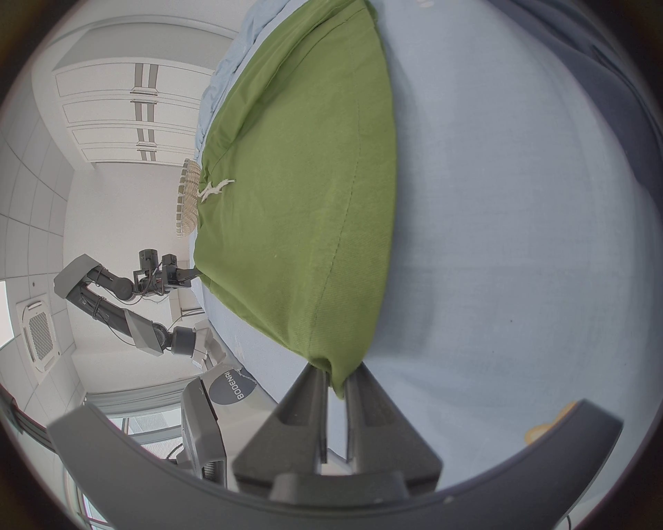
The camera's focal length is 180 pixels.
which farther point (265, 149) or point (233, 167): point (233, 167)
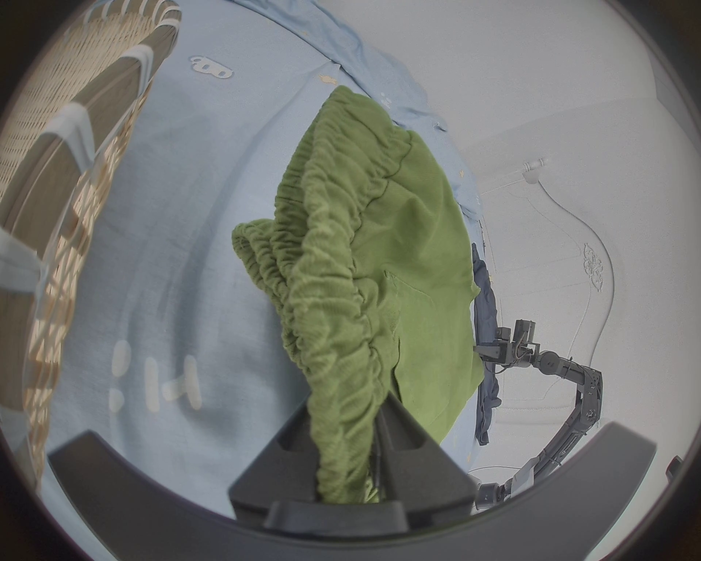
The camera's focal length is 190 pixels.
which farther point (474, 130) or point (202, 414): point (474, 130)
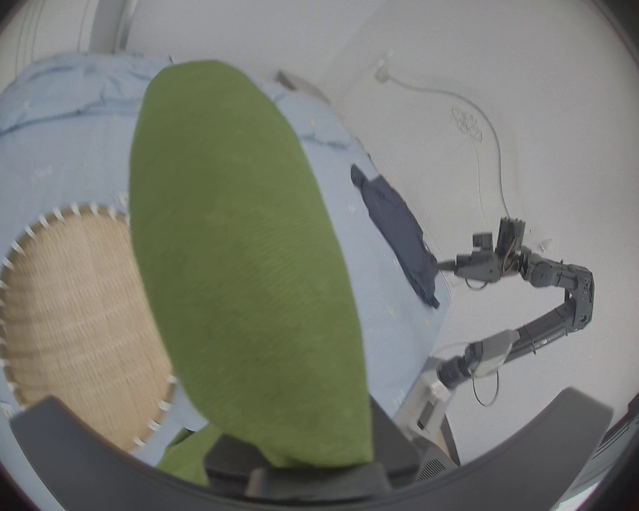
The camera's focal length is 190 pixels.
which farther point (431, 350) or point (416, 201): point (416, 201)
